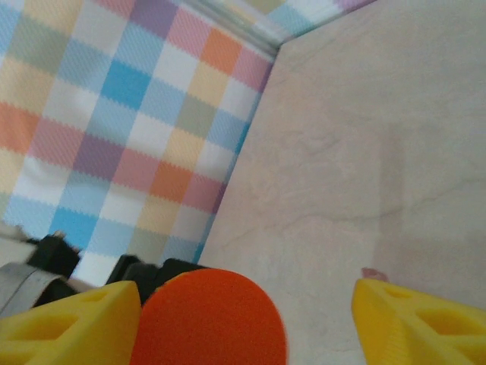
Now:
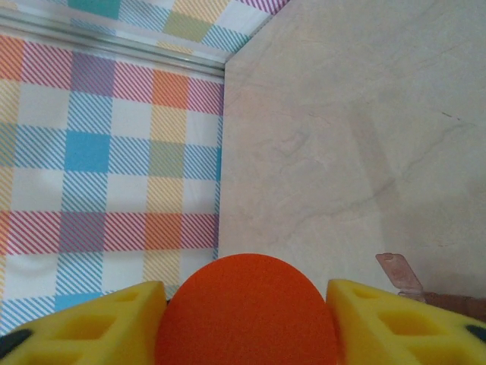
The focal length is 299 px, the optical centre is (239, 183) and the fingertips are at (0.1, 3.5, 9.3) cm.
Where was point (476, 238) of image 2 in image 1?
[456, 282]
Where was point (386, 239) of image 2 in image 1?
[375, 258]
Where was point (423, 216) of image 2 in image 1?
[417, 249]
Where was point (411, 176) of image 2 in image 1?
[420, 210]
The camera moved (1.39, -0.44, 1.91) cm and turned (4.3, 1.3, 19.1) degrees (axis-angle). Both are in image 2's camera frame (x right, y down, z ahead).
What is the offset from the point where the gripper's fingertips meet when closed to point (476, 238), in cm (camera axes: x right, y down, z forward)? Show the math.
Match in image 1: (456, 282)
Lens distortion: small
Without the rotation = (456, 282) rotated by (-4.3, -1.3, -19.1) degrees = (474, 229)
Parallax in y = 229 - 238 = -9 px, too small to triangulate
Estimated depth ≈ 23.7 cm
Right of the camera ≈ 19.0 cm
Down from the camera ≈ 4.4 cm
Offset = (right, down, depth) - fingertips = (19.0, 4.4, 23.7) - (0.1, 3.5, 9.3) = (18.9, 0.9, 14.4) cm
If I closed now, would that point be between the fingertips? no
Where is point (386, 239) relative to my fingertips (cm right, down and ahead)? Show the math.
Match in image 1: (375, 258)
Lens distortion: small
Without the rotation = (375, 258) rotated by (-4.3, -1.3, -19.1) degrees = (390, 233)
Parallax in y = 233 - 239 = -6 px, too small to triangulate
Estimated depth ≈ 30.9 cm
Right of the camera ≈ 15.3 cm
Down from the camera ≈ 5.9 cm
Offset = (right, down, depth) - fingertips = (15.3, 5.9, 30.9) - (0.1, 3.5, 9.3) = (15.2, 2.4, 21.6) cm
If I closed now, would that point be between the fingertips? no
